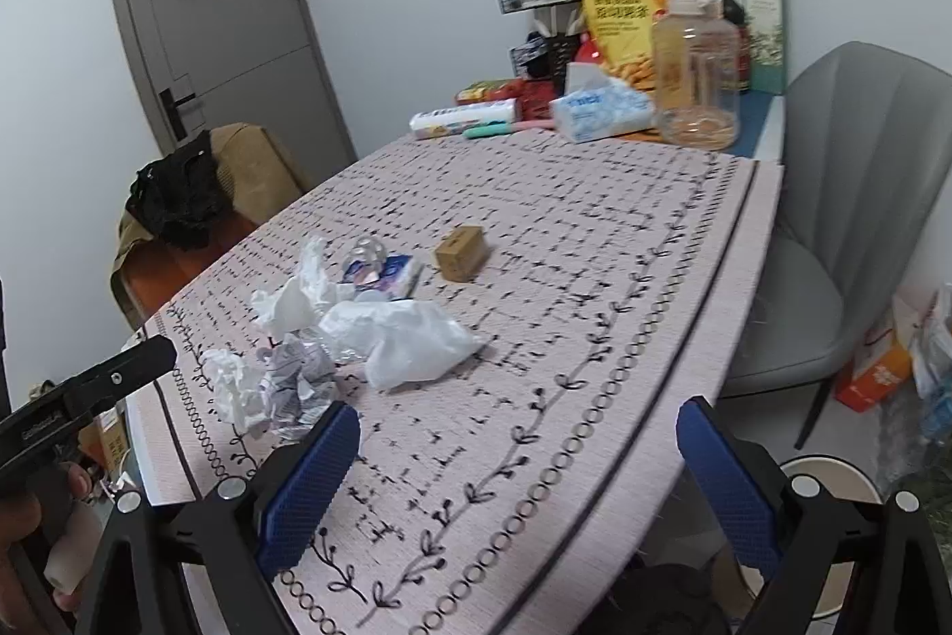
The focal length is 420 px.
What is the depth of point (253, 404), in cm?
28.6
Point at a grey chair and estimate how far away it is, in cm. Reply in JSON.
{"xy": [856, 172], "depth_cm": 56.6}
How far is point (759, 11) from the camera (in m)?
0.60
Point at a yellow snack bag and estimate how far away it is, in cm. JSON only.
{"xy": [625, 9], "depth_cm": 59.2}
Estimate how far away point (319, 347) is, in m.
0.27
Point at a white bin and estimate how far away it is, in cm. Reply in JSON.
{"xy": [836, 474], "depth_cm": 42.4}
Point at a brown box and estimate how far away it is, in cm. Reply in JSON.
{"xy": [461, 253], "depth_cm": 35.7}
